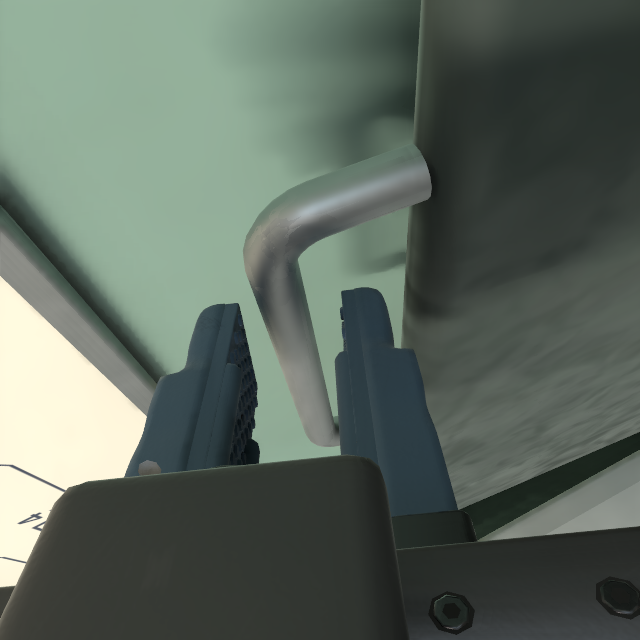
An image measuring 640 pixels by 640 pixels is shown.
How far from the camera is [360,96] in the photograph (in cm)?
21.2

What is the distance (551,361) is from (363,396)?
151mm

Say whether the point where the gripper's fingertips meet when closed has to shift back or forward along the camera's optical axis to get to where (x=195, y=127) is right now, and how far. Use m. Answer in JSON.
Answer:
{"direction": "forward", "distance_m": 0.032}

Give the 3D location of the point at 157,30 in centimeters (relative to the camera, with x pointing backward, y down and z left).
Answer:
(-16.0, -7.8, 4.4)

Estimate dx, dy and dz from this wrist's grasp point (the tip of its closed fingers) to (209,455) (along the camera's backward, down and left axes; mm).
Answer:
(54, 18, 13)

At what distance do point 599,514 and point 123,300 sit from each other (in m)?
0.642

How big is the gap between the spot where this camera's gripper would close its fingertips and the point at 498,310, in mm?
61

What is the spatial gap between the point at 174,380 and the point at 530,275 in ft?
0.326

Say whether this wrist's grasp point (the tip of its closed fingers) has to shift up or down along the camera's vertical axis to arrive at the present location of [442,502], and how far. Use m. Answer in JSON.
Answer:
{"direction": "down", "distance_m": 0.022}

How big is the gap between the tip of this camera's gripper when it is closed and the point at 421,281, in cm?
3.6

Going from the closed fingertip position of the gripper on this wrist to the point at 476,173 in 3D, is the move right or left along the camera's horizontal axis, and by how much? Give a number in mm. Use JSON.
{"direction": "right", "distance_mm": 36}

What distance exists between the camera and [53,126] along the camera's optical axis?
16.8 centimetres

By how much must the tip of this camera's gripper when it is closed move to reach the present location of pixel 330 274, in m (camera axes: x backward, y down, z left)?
(-0.139, -0.028, -0.011)

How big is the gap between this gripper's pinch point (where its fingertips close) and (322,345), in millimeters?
198

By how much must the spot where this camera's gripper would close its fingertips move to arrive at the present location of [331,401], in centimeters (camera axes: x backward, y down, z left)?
(-27.8, 5.4, -1.4)

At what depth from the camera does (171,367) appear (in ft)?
0.979

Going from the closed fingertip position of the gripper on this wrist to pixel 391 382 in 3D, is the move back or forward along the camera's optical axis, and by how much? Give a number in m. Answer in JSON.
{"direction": "back", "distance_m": 0.044}

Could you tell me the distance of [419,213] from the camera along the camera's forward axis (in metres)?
0.134

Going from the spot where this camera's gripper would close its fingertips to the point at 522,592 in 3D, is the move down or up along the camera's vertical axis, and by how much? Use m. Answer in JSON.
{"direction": "down", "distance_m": 0.024}

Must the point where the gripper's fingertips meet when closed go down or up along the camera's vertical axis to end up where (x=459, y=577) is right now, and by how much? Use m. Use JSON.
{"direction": "down", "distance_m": 0.024}
